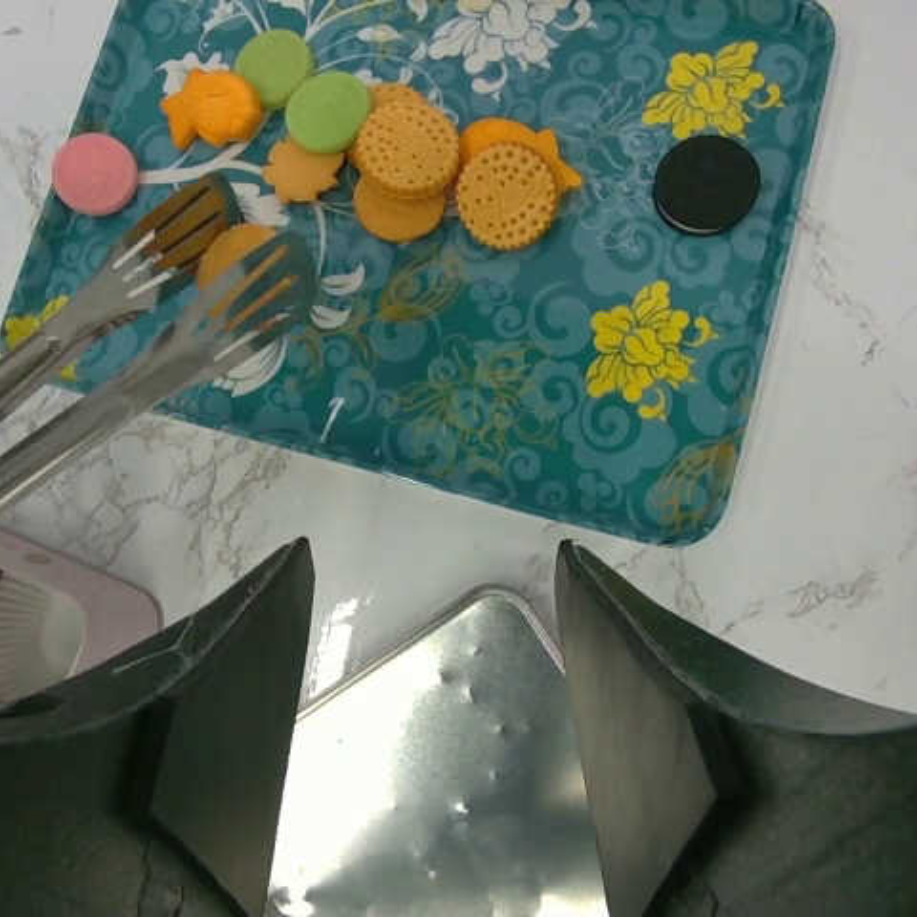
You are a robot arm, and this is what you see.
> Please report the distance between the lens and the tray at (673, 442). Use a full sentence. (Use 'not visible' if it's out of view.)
Along the camera's viewing axis, the tray at (673, 442) is 0.332 m out.
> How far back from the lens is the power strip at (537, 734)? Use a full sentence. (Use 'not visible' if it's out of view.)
not visible
